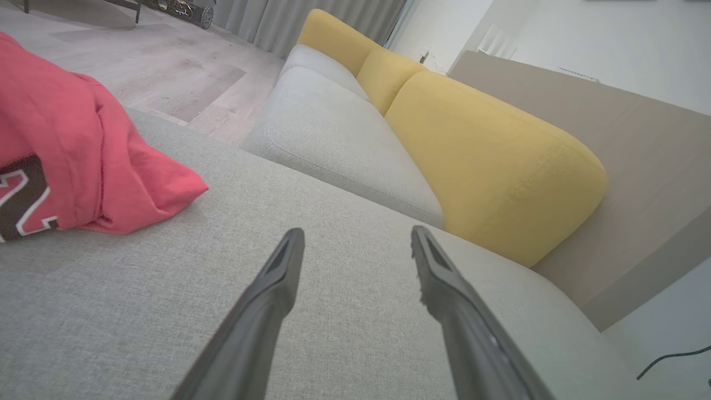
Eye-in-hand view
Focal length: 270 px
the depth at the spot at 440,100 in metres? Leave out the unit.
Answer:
1.13
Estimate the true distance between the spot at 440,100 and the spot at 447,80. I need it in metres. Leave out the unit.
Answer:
0.19
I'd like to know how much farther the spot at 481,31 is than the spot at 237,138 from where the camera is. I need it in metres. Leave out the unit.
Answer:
0.45
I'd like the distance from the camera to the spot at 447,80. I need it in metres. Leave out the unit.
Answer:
1.24
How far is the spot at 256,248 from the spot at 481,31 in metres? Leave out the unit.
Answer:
2.03
